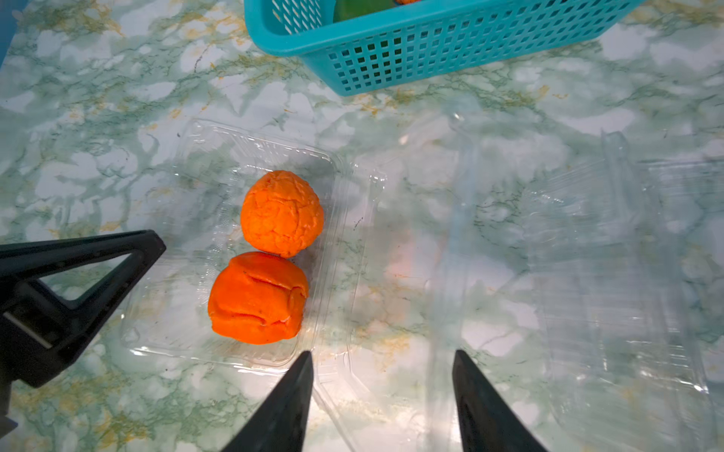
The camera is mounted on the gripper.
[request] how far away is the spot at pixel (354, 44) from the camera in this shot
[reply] 198 mm.
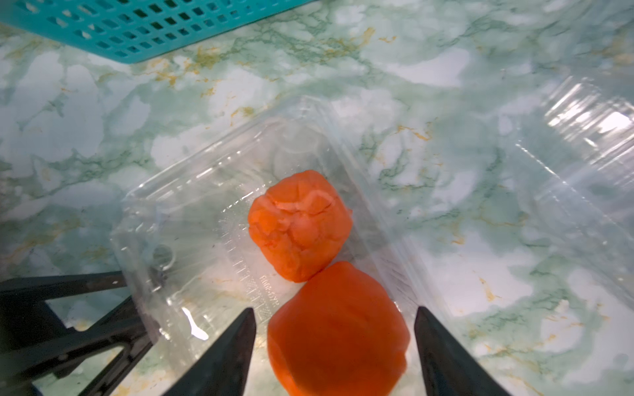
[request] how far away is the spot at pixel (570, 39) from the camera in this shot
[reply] 181 mm.
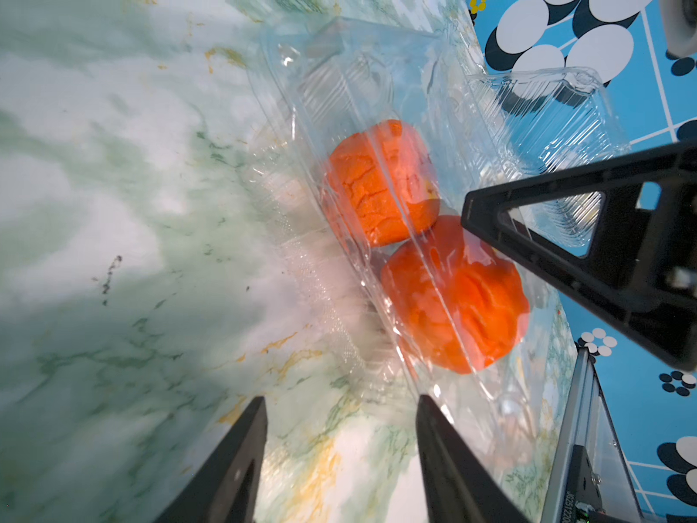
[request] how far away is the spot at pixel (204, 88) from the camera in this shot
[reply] 127 mm.
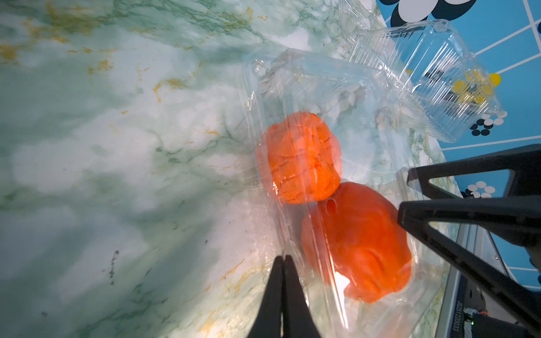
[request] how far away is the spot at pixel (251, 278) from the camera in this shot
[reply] 138 mm.
